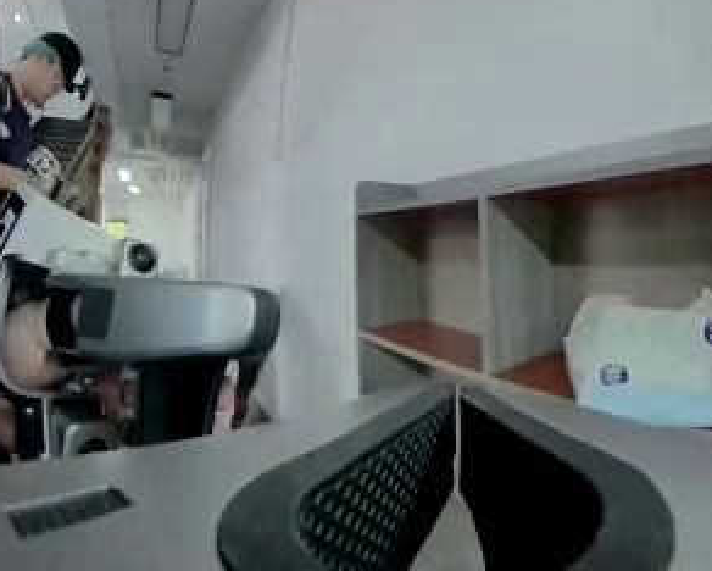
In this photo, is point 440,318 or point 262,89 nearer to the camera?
point 440,318

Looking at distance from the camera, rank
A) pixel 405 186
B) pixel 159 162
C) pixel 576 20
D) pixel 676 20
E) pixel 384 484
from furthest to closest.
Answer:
pixel 159 162 → pixel 405 186 → pixel 576 20 → pixel 676 20 → pixel 384 484

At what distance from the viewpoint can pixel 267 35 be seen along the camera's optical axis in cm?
191.5

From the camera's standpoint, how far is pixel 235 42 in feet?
8.120

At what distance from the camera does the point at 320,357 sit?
1222 mm

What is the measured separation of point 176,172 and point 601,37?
489.8 cm

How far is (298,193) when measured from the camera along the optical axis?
4.384 ft

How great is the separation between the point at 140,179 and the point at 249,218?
10.570 feet

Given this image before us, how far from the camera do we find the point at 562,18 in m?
0.370

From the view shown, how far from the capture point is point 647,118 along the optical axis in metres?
0.298

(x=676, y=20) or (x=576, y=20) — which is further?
(x=576, y=20)

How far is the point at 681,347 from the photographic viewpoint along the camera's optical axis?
21.9 centimetres

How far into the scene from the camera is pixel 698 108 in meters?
0.243

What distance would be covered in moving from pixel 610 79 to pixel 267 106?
5.874ft

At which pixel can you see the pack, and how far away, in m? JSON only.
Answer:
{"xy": [662, 357], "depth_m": 0.226}

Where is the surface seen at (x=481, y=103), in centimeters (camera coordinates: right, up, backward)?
(19.9, 29.7, -53.0)

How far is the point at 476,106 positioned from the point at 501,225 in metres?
0.283

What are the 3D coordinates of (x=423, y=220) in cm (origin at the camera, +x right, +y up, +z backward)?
(12.4, 12.0, -68.3)
